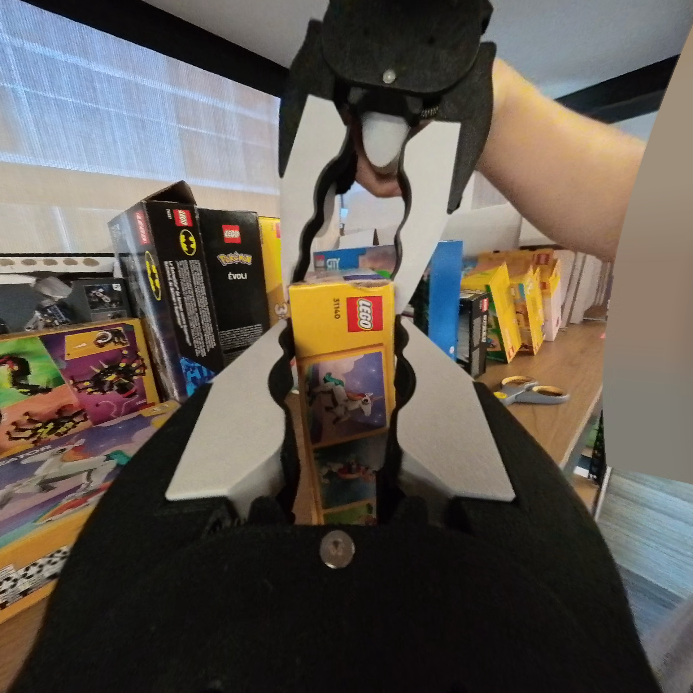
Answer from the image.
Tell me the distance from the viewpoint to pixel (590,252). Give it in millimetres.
Pixel (590,252) sits about 263 millimetres away.
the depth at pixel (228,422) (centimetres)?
Somewhere near 7.9 centimetres.
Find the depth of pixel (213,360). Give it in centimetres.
Roughly 33.2 centimetres.
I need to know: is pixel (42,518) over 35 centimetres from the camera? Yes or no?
No
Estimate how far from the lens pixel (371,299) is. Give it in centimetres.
I'd estimate 12.3 centimetres.
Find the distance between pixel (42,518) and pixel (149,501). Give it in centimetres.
My estimate is 21.9 centimetres.
